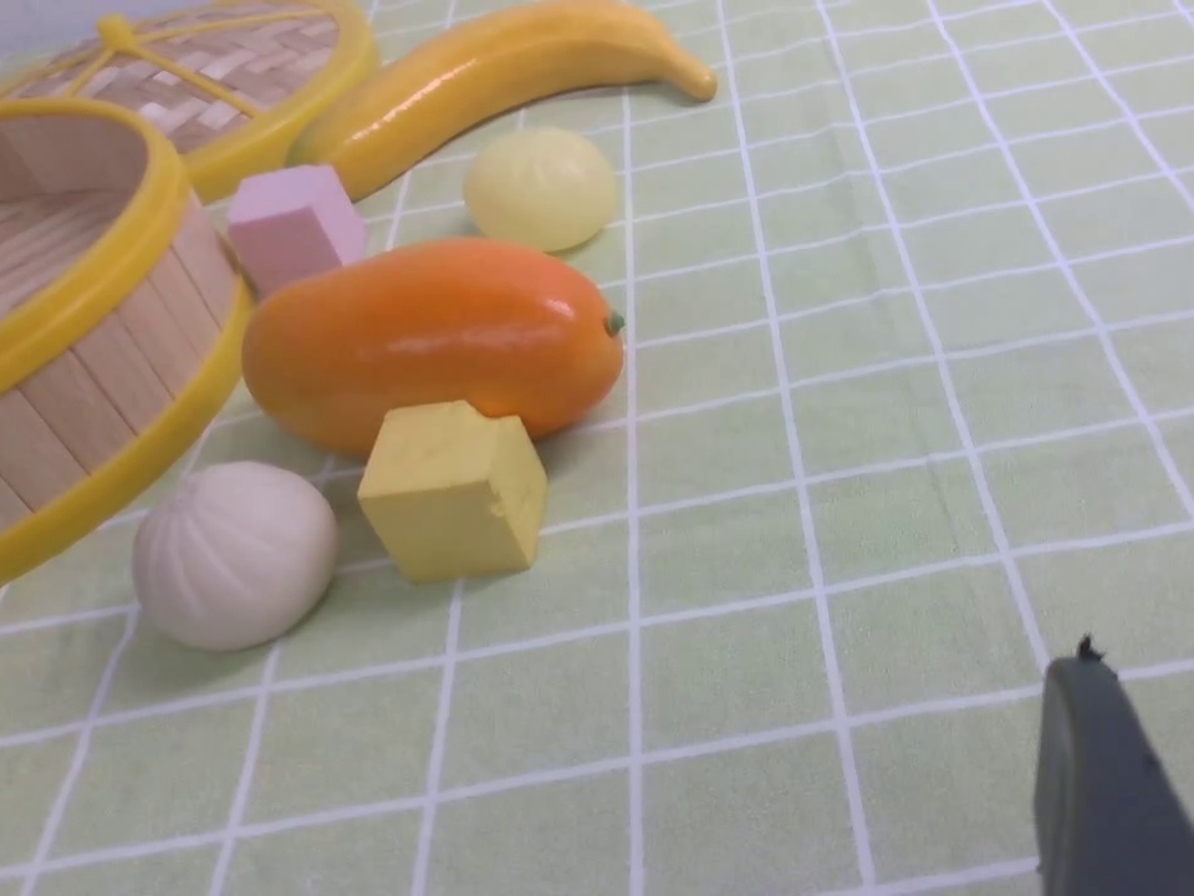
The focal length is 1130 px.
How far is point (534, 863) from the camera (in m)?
0.26
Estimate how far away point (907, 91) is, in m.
0.47
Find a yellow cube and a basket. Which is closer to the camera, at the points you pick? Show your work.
Yellow cube: at (455, 474), depth ~ 30.0 cm
Basket: at (96, 290), depth ~ 34.7 cm
Compare the depths: 30.0 < 34.7
Closer to the camera: yellow cube
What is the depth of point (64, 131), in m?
0.45
